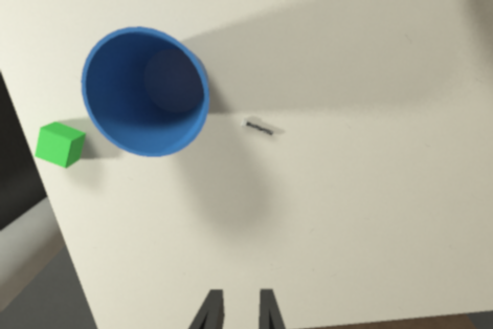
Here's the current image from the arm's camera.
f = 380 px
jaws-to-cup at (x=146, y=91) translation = Left 0.103 metres; up 0.037 metres; forward 0.252 metres.
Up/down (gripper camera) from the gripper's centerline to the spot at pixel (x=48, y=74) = Up.
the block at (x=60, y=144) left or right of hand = Left.
